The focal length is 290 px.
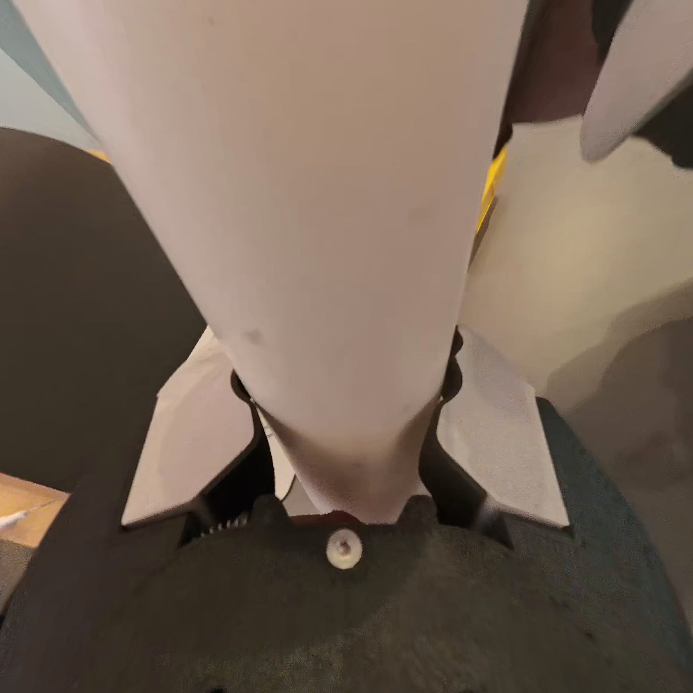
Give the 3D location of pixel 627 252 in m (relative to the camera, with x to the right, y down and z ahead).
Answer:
(0.317, -0.106, 0.328)

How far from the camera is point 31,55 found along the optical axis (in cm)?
374.5

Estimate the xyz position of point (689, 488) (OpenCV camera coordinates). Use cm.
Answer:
(26.2, 10.8, 22.2)

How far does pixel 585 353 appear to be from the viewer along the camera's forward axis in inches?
11.69

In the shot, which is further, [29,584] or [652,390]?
[652,390]

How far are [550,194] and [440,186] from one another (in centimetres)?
49.3

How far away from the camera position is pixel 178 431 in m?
0.074

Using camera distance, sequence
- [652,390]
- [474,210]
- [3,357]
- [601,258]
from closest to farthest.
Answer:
[474,210] < [3,357] < [652,390] < [601,258]

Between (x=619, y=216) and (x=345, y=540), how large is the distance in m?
0.488

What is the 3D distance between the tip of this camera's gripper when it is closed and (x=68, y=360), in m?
0.262

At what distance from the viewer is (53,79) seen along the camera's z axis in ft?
12.493

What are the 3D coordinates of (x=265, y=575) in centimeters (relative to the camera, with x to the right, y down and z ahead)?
(-1.3, 3.6, 4.6)

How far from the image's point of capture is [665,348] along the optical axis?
0.889 feet

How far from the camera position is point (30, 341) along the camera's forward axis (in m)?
0.245

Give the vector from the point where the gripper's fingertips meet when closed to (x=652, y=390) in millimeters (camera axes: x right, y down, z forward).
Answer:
(274, 50, 117)

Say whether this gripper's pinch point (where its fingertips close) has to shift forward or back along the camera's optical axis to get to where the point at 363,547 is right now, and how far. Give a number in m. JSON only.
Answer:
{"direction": "back", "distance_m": 0.093}

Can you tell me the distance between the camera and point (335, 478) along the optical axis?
0.351ft

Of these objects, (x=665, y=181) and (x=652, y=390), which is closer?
(x=652, y=390)

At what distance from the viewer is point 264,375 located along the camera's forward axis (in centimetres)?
7.3

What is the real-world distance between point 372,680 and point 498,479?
42mm

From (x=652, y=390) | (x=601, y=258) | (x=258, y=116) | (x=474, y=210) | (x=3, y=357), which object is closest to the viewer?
(x=258, y=116)

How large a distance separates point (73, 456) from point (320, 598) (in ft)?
0.954

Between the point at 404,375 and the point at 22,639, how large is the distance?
0.079 meters

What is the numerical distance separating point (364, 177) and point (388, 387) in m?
0.049

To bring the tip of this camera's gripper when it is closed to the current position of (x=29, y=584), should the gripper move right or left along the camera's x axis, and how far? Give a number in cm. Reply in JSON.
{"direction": "left", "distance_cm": 5.3}

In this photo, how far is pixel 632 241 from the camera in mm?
332
